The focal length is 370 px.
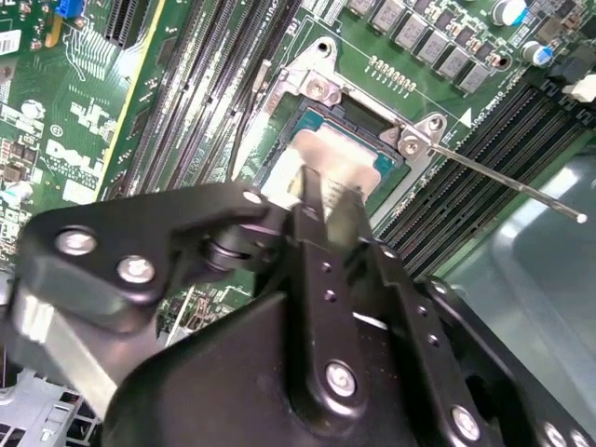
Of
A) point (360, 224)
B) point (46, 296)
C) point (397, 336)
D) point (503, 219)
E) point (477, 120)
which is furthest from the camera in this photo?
point (503, 219)

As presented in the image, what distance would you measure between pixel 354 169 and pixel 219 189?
7.1 cm

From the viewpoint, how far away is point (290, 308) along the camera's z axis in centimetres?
8.0

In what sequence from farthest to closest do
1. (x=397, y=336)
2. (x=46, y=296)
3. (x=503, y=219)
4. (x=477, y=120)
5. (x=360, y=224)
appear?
(x=503, y=219)
(x=477, y=120)
(x=360, y=224)
(x=397, y=336)
(x=46, y=296)

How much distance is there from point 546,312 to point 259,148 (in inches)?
5.31

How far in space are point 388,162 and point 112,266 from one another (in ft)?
0.406

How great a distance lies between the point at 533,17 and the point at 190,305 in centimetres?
21.2

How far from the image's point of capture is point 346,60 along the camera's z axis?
14.1 centimetres

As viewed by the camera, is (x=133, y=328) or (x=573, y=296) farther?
(x=573, y=296)

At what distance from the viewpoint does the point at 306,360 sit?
0.062 meters

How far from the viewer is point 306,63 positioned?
14.1 cm

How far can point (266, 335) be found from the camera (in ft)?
0.230

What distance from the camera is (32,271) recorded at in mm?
59

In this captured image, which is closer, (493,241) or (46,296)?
(46,296)

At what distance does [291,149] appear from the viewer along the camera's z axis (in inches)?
6.12

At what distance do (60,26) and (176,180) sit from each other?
2.77 inches

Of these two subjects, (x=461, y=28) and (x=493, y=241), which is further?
(x=493, y=241)

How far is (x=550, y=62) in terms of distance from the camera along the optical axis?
0.137 metres

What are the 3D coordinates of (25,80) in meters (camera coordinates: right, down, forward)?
(-0.110, -0.057, 0.148)

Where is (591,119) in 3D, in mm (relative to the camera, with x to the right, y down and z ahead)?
(113, -39, 140)

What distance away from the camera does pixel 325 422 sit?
0.186 feet

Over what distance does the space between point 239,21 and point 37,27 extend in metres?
0.066

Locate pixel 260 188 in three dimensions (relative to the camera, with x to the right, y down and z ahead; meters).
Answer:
(-0.017, -0.015, 0.169)
